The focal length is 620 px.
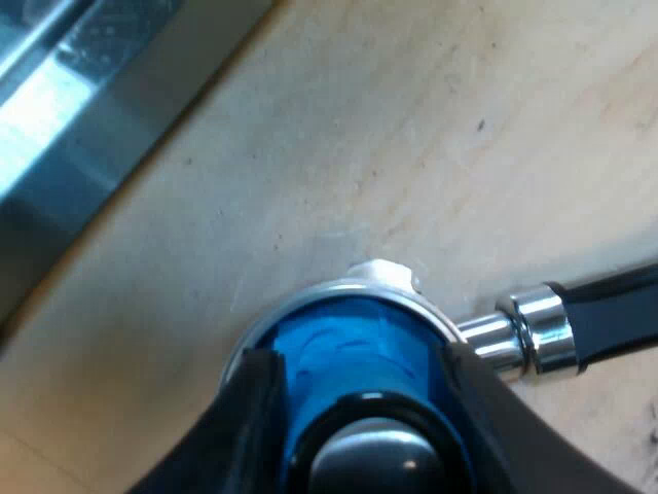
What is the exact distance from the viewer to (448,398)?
0.101 meters

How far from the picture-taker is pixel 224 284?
0.166m

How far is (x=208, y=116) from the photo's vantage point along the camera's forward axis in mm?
171

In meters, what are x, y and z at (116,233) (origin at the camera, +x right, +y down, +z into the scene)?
(-0.058, -0.008, 0.164)

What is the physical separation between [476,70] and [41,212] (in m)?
0.123

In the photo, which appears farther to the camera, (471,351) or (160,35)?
(160,35)

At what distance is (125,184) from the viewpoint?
0.166m

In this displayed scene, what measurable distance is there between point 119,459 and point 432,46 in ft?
0.461

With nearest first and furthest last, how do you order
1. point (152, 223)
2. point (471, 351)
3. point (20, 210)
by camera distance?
1. point (471, 351)
2. point (20, 210)
3. point (152, 223)

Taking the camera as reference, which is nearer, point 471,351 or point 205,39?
point 471,351

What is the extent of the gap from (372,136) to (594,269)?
0.074m

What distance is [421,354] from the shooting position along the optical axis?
13.3 cm

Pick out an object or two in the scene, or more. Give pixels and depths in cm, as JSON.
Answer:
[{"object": "blue tamper", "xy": [329, 350], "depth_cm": 12.9}, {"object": "wooden table", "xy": [411, 155], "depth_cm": 17.7}, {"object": "dark rounded knob", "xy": [370, 457], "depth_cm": 8.3}]

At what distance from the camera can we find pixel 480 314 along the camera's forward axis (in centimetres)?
17.3

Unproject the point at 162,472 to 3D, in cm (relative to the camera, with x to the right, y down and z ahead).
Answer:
(-2.2, 2.6, 7.8)

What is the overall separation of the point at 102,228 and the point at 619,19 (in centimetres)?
16.2

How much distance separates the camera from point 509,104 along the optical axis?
182 mm

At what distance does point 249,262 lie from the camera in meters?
0.167
